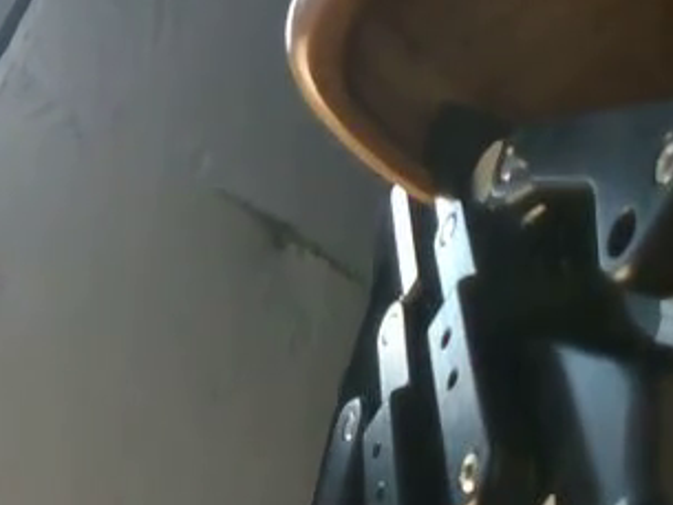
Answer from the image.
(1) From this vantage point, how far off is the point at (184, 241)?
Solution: 233.4 centimeters, roughly.
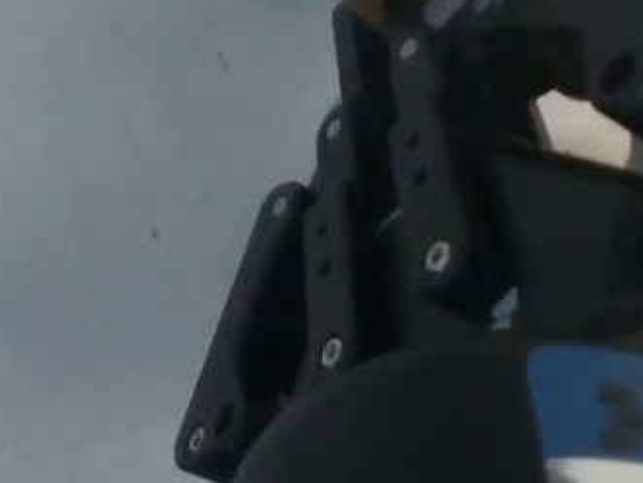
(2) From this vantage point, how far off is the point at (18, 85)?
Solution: 32.9 centimeters, roughly.
